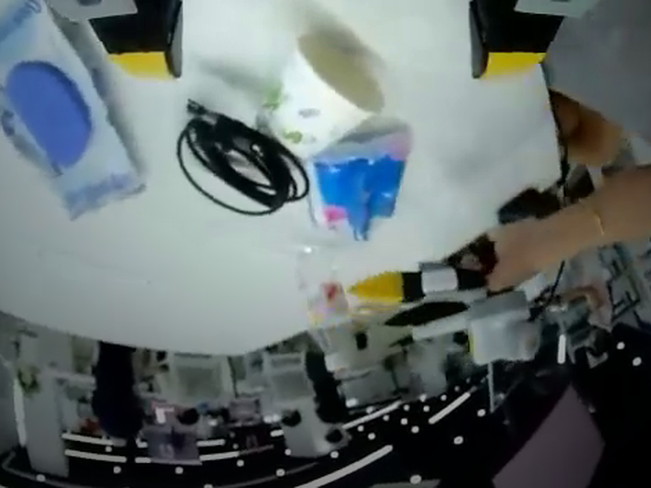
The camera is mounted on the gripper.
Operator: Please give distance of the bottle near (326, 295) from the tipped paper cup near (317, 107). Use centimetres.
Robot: 26.4 centimetres.
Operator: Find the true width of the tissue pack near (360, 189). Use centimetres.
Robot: 10.3 centimetres.
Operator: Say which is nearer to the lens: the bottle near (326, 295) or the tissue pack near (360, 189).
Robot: The tissue pack.
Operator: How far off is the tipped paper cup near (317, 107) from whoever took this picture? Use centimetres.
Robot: 16.4 centimetres.
